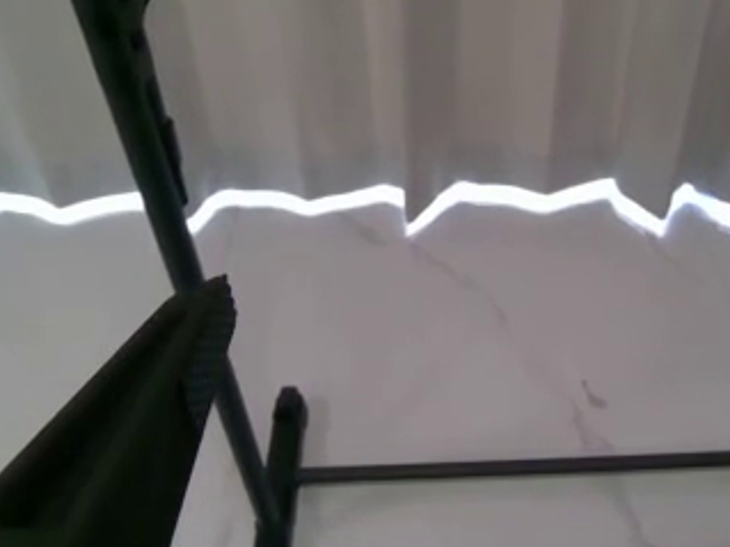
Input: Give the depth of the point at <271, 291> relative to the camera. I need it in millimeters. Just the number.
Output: 1186
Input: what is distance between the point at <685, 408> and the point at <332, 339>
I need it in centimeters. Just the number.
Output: 50.1
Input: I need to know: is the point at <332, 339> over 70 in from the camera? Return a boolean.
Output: False
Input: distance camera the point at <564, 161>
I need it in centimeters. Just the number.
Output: 127.0
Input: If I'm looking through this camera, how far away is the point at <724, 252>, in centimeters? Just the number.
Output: 118.6
